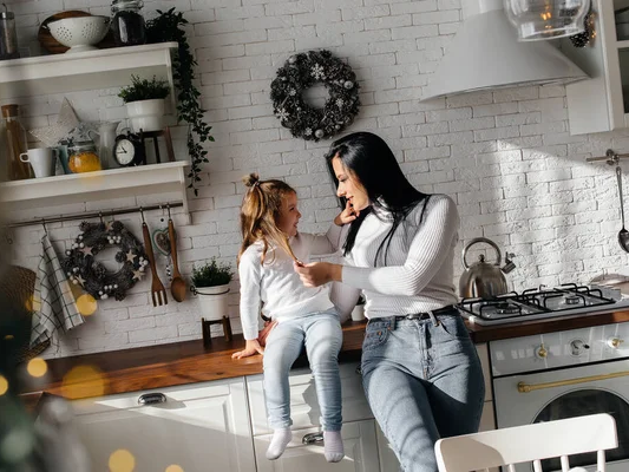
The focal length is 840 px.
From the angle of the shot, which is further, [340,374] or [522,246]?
[522,246]

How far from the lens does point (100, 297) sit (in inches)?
145

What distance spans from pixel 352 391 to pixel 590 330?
3.12 feet

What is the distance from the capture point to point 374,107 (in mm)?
3792

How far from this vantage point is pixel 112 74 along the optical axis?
3.44 metres

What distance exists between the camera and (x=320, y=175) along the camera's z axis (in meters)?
3.76

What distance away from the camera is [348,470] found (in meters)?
3.24

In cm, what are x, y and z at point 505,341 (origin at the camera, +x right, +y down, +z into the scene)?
(73, 40, 320)

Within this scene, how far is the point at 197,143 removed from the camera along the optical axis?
3702mm

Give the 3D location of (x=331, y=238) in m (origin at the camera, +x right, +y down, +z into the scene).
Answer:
(0.07, 0.01, 3.49)

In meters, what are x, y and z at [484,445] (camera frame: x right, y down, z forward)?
(0.40, 0.49, 1.96)

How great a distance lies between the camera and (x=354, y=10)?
3760 mm

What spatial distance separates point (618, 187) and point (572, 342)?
1.01 m

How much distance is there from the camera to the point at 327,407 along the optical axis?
3.00 meters

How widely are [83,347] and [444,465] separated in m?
2.30

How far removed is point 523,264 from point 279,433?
59.8 inches

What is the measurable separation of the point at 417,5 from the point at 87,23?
4.76ft

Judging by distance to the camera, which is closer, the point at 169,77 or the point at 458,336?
the point at 458,336

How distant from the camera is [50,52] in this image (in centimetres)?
349

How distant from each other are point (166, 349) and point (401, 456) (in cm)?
133
